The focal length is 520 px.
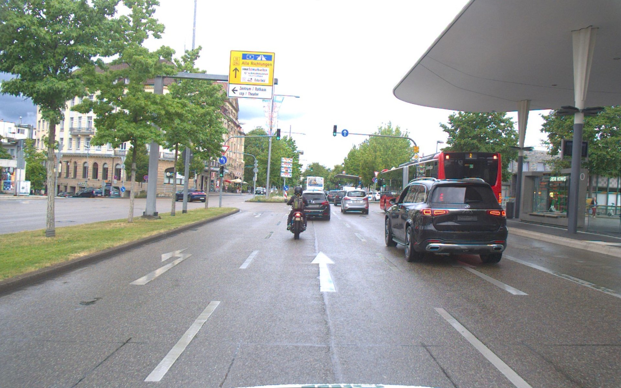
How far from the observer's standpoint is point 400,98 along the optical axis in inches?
1441

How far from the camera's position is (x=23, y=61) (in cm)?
1384

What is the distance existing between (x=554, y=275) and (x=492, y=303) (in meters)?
3.31

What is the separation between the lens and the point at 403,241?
13.2m

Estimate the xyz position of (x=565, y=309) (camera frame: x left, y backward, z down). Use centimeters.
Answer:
(-339, -708, 153)

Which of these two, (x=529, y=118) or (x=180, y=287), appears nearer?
(x=180, y=287)

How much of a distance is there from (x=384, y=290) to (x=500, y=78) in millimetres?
21529

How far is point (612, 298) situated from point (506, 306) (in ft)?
6.34

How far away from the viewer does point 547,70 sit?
81.2ft

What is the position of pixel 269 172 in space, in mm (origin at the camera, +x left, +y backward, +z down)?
(5464, -62409, -2039)

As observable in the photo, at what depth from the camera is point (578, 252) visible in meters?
13.9

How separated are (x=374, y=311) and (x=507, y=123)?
5210 centimetres

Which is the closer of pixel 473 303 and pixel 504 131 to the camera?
pixel 473 303

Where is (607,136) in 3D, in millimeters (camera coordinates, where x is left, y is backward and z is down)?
(-25845, -46161, -4604)

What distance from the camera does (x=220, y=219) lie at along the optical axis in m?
25.3

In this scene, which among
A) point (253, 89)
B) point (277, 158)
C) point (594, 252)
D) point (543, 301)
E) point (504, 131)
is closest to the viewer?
point (543, 301)

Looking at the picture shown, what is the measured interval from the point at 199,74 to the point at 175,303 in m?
19.2

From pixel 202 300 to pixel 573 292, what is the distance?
5843mm

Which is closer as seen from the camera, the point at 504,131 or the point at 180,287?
the point at 180,287

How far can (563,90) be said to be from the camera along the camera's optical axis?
28541 millimetres

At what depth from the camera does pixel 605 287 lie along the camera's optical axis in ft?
28.5

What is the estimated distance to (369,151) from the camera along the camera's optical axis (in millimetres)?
72538

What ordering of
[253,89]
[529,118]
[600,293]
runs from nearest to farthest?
[600,293] → [253,89] → [529,118]
